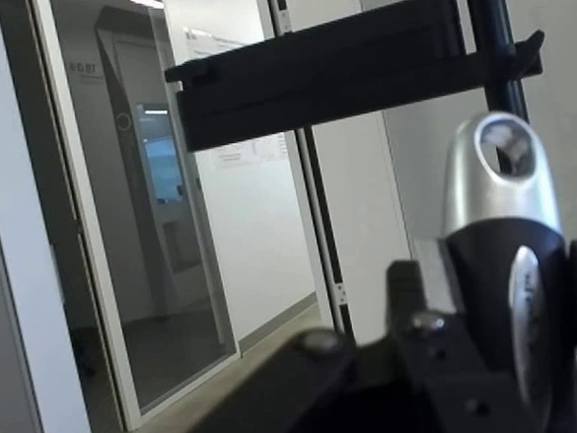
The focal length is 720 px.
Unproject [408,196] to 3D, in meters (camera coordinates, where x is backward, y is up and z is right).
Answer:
(-1.727, 0.048, 0.291)

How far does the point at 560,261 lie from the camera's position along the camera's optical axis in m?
0.155

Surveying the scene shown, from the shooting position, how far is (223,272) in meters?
4.153

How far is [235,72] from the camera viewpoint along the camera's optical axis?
1.977ft

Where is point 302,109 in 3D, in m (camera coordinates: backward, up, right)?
(-0.587, 0.086, 0.012)

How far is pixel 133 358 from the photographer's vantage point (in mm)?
3606

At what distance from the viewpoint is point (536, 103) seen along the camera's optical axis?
158.0 cm

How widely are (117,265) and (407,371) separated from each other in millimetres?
3419

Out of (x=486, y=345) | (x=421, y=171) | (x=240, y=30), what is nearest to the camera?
(x=486, y=345)

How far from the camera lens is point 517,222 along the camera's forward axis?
15.4 centimetres

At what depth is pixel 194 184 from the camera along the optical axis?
4.021 m

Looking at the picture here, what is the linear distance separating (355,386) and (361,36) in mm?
476

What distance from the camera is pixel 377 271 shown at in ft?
5.599

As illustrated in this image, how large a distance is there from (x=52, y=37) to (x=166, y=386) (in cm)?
183.1

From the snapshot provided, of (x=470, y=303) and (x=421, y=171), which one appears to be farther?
(x=421, y=171)

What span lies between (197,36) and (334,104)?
11.297 feet

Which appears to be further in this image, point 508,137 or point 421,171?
point 421,171

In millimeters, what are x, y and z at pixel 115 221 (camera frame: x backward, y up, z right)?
(-3416, -20, -774)

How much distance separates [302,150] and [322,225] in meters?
0.184

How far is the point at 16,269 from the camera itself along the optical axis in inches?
30.82

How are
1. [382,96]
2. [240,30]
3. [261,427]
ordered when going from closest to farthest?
1. [261,427]
2. [382,96]
3. [240,30]

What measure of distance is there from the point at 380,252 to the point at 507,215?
1551 mm

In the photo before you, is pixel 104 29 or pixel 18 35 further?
pixel 104 29
